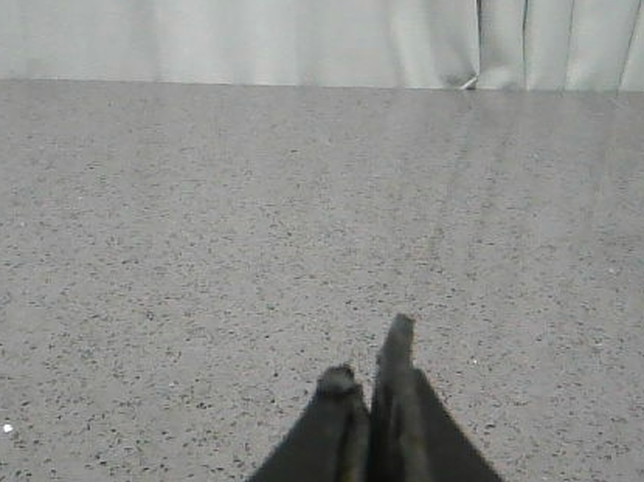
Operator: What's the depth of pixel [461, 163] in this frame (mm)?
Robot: 647 mm
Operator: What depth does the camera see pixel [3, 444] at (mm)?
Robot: 340 mm
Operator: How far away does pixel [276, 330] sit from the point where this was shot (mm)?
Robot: 420 mm
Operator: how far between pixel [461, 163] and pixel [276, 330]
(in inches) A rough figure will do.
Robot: 12 in
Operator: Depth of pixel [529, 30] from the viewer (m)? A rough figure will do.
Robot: 0.82 m
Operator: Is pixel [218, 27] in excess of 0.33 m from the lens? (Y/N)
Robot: Y
